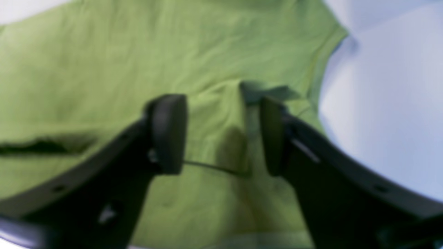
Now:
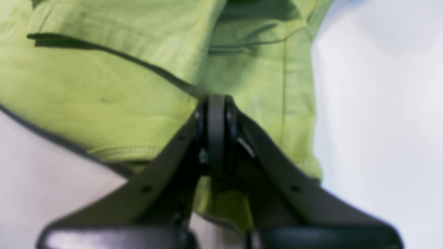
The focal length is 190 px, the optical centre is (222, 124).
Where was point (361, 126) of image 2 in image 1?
out of view
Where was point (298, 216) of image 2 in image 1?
on the gripper
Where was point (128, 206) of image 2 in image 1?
on the gripper
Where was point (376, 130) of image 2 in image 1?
out of view
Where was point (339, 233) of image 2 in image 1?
on the gripper
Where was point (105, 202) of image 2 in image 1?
on the gripper
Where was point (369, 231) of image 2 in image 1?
on the gripper
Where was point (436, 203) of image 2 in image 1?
out of view
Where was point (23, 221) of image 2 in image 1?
out of view
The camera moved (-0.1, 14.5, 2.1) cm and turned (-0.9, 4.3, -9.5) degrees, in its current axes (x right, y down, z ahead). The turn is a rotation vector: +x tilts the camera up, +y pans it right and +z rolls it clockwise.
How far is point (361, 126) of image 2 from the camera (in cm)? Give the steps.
Match in image 1: out of view, so can't triangulate
Depth by eye ~ 14.8 cm
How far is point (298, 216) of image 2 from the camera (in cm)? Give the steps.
Match in image 1: it moves with the camera, so can't triangulate
Depth by eye ~ 4.9 cm
